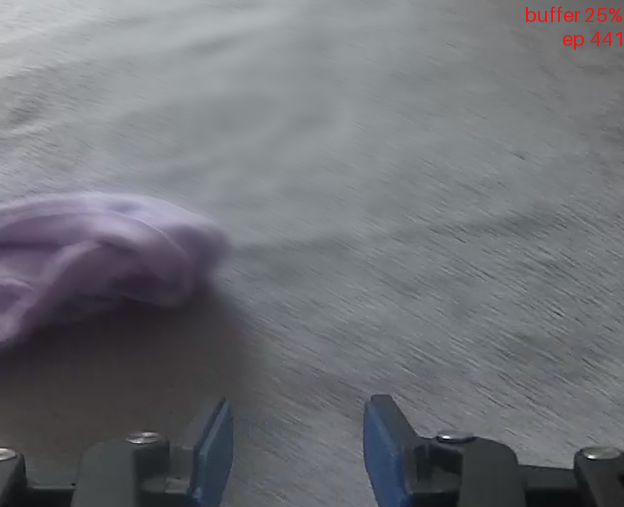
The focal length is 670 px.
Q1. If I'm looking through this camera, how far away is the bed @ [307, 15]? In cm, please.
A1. 43.1

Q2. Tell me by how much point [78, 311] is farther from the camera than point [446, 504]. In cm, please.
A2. 16.7

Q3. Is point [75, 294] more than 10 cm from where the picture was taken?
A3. Yes

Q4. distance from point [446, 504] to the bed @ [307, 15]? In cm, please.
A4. 39.4

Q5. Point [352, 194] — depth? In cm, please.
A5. 30.8

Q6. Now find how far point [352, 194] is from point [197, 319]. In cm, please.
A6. 9.5

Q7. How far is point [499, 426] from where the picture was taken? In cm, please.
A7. 22.2

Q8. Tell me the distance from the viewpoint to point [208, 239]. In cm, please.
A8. 25.3

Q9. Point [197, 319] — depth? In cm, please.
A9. 26.2

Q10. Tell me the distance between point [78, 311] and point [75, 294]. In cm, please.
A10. 1.8

